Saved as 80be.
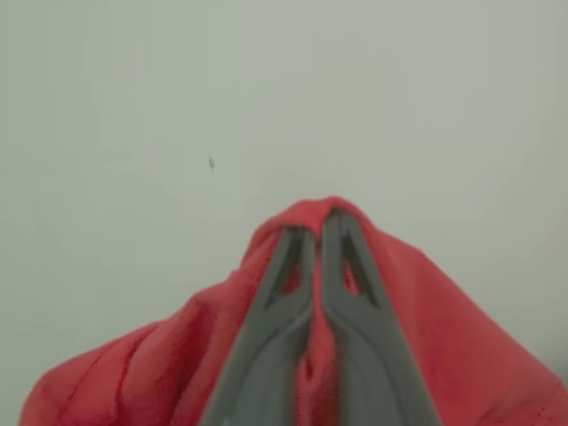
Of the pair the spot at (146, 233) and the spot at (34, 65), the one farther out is the spot at (146, 233).
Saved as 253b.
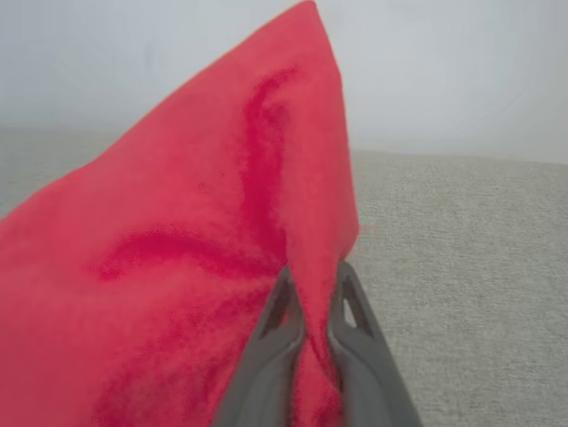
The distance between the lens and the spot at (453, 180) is 27.5 cm.
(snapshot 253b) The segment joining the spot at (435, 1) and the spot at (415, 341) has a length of 31.9 cm.
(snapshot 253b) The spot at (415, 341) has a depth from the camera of 17.5 cm.
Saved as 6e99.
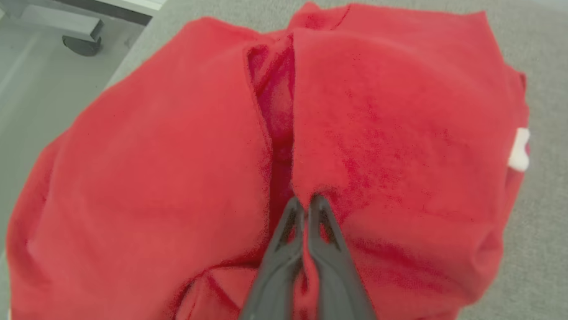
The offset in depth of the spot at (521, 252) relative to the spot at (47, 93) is -52.1 cm.
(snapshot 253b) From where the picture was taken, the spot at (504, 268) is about 20.8 cm away.
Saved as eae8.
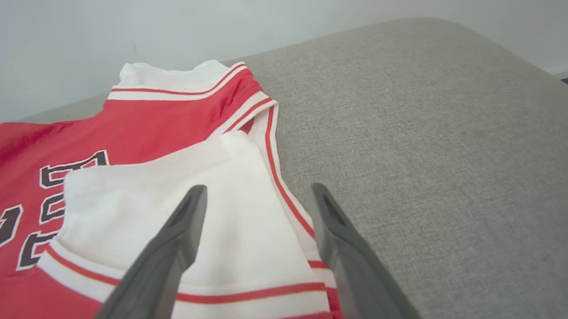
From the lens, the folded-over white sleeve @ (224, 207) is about 15.3 cm away.
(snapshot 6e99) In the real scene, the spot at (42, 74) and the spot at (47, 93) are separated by 5.6 cm, point to point.
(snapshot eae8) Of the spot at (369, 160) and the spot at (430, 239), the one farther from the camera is the spot at (369, 160).
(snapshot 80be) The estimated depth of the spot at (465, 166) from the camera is 51.9 cm.
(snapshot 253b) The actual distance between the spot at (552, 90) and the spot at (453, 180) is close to 21.7 cm.
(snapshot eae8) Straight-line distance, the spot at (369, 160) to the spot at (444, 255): 7.4 cm.
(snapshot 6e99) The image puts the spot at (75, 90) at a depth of 67.4 cm.
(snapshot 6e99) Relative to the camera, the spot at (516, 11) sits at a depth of 22.4 cm.
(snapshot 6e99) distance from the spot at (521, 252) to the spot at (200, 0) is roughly 27.3 cm
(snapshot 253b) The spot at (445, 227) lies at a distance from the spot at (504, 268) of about 4.1 cm.
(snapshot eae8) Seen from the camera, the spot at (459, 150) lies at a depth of 18.2 cm.
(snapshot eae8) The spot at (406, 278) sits 12.9 cm from the camera.
